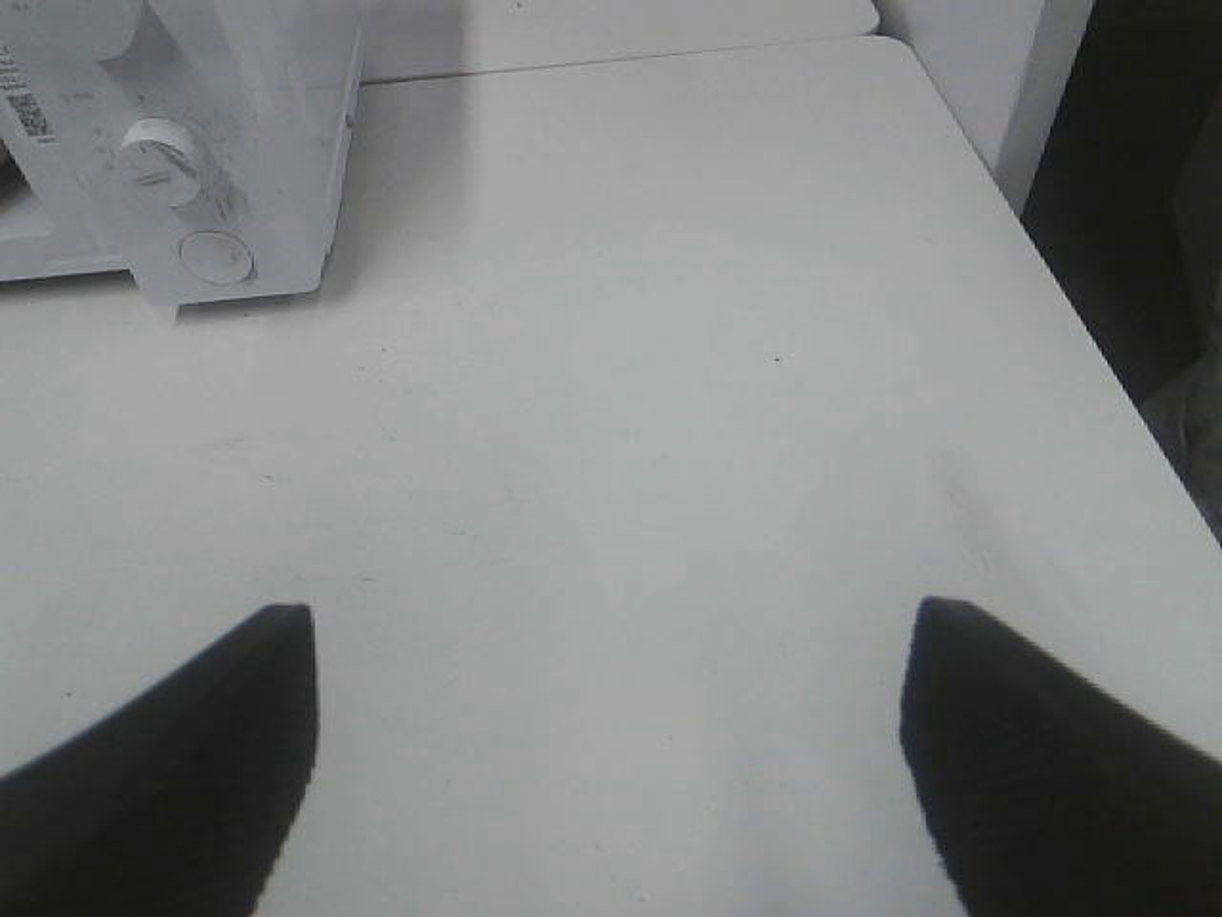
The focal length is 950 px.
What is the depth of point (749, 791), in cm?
34.1
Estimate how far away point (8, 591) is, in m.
0.421
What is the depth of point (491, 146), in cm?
62.9
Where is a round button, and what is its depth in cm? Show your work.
Pixel: (214, 256)
Edge pixels: (180, 258), (252, 258)
Size in pixels = 252 - 180 = 72 px
Real size: about 3.6 cm
Distance = focal length * real size / size in pixels = 950 * 3.6 / 72 = 47.5 cm
